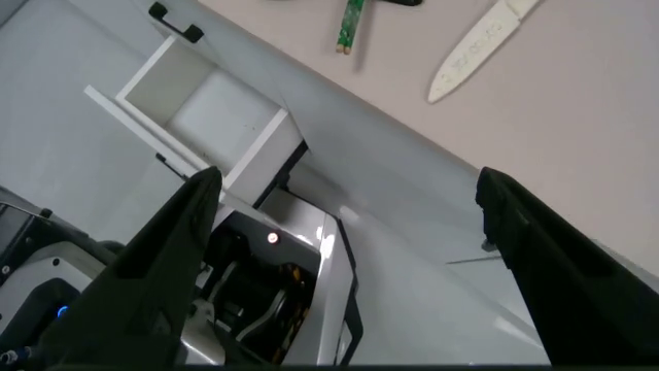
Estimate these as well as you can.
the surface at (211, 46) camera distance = 51.5 centimetres
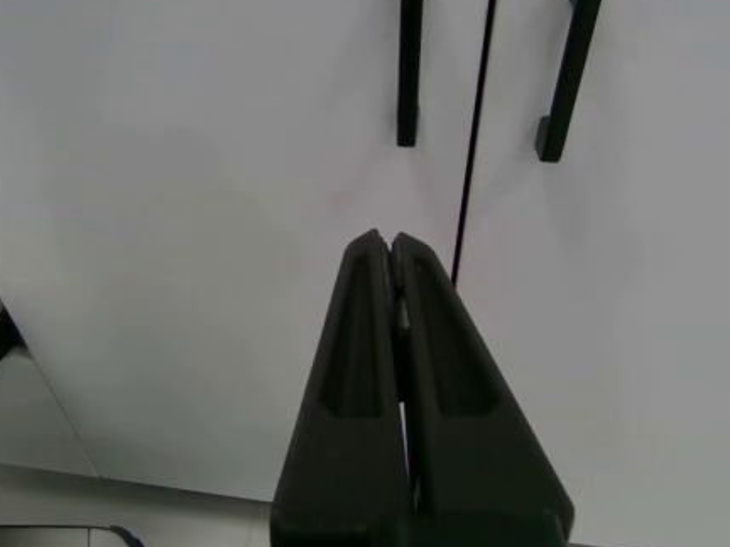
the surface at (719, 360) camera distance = 41.8 centimetres
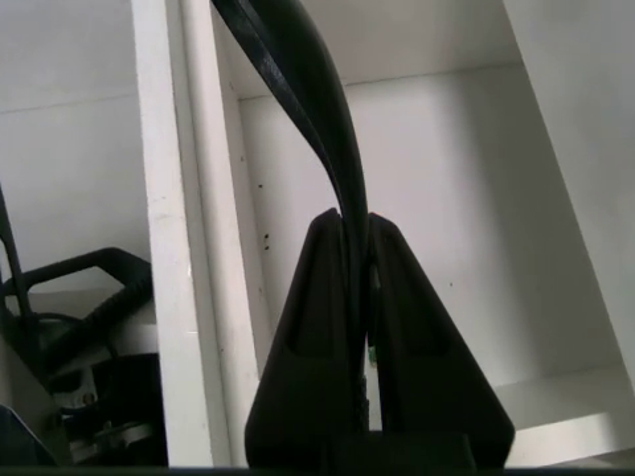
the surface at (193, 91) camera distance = 25.0 centimetres
